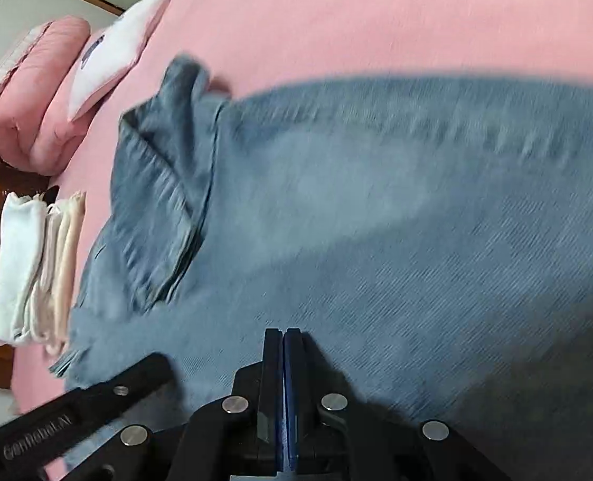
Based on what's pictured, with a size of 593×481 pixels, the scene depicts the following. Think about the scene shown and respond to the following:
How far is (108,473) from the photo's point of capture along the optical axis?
0.046 meters

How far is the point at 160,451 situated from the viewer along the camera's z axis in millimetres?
57

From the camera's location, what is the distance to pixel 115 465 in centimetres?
4.6

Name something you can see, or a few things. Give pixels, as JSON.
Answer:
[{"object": "pink quilt", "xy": [38, 92]}, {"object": "white pillow", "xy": [112, 51]}]

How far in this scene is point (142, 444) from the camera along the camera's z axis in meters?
0.054
